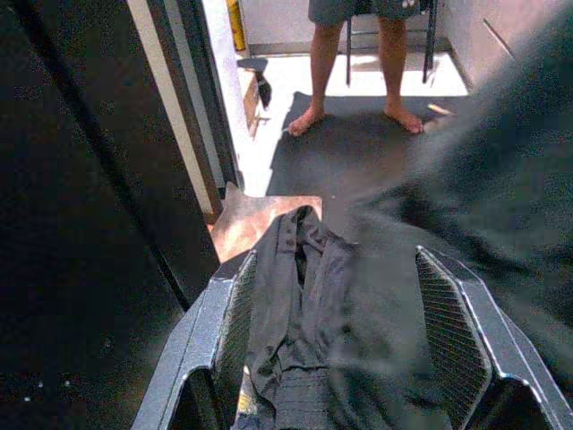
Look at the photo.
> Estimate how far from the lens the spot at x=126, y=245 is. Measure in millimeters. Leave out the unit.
269
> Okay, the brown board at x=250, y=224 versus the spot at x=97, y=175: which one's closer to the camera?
spot at x=97, y=175
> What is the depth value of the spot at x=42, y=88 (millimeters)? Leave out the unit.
190
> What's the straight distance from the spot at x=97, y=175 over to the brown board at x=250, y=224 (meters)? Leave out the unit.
0.892
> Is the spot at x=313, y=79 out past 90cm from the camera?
Yes
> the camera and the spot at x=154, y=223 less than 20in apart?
Yes
